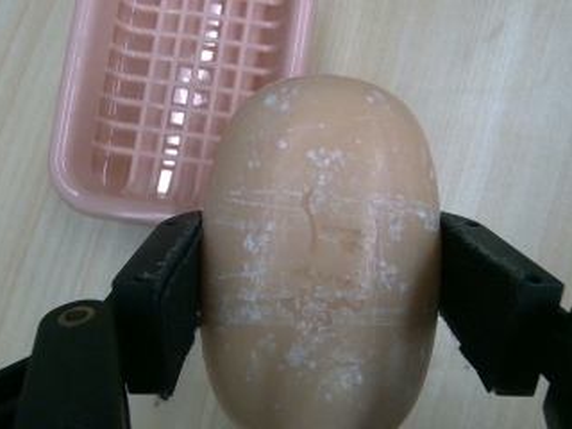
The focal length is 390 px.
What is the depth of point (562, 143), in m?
0.17
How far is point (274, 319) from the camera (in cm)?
7.6
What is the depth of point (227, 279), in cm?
8.0
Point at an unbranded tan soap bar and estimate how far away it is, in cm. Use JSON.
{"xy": [320, 252], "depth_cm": 7.6}
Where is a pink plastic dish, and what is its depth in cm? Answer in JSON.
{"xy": [170, 58], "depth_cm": 15.4}
